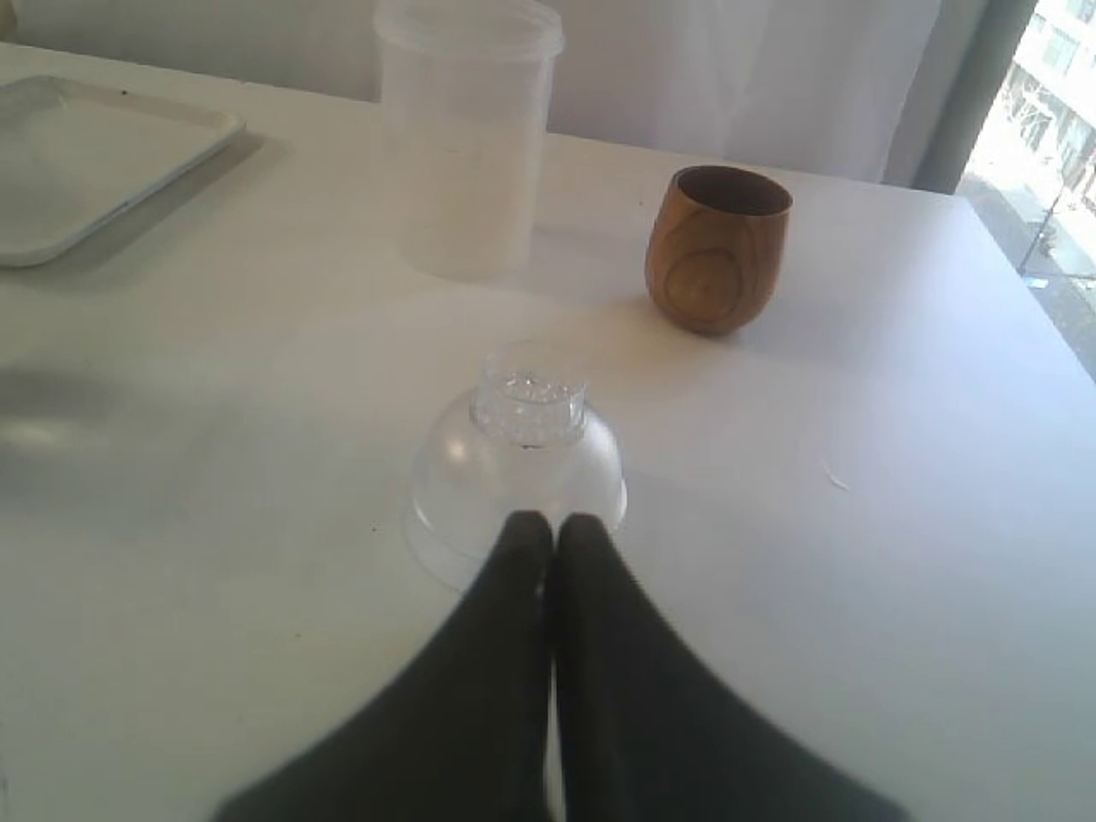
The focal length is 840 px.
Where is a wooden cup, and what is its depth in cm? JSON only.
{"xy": [721, 226], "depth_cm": 43.6}
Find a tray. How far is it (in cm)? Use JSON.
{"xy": [86, 149], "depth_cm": 59.2}
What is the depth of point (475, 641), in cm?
8.3
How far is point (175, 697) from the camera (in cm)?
26.7
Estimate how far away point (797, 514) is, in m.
0.370
